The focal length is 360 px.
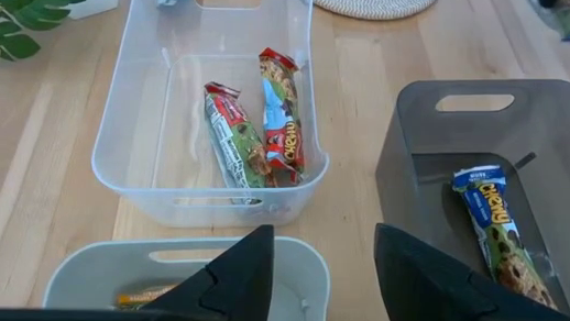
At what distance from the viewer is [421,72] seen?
14.34 inches

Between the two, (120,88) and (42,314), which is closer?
(42,314)

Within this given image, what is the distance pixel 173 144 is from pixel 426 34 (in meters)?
0.29

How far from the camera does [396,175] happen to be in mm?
243

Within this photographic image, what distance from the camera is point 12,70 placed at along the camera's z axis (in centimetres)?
33.8

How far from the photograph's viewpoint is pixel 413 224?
21.8cm

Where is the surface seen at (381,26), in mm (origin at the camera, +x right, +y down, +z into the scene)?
(105, -145, 396)

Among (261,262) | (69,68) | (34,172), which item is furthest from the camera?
(69,68)

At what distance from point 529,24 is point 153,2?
408 millimetres

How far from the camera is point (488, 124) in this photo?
28.2cm

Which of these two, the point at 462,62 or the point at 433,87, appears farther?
the point at 462,62

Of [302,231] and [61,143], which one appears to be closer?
[302,231]

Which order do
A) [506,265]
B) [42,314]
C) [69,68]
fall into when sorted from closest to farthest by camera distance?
[42,314] → [506,265] → [69,68]

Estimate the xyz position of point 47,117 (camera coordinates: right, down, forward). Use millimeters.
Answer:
(-210, -38, 314)

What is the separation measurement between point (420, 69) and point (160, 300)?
36.3 cm

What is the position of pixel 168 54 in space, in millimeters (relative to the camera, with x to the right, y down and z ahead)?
(-115, -105, 357)

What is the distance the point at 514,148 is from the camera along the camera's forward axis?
299mm

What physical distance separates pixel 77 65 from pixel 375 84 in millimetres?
290

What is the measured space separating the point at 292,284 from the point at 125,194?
0.12 metres

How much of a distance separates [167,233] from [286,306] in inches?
4.05

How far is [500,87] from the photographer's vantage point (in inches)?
9.90

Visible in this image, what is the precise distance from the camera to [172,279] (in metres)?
0.23

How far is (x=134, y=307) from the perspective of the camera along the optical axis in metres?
0.23
